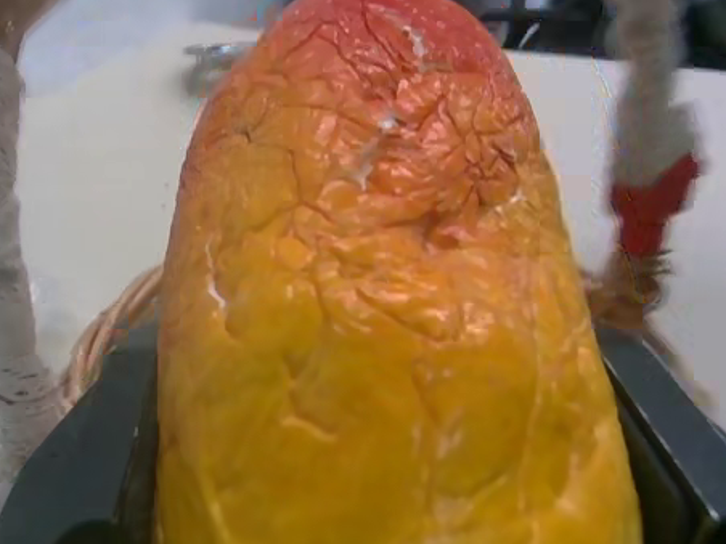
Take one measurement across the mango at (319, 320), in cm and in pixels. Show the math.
Physical size ≈ 4.5 cm
Edges: (161, 320), (590, 320)
Size in pixels = 590 - 161 = 429 px
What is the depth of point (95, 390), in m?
0.069
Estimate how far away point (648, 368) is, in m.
0.070
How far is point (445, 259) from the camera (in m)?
0.062
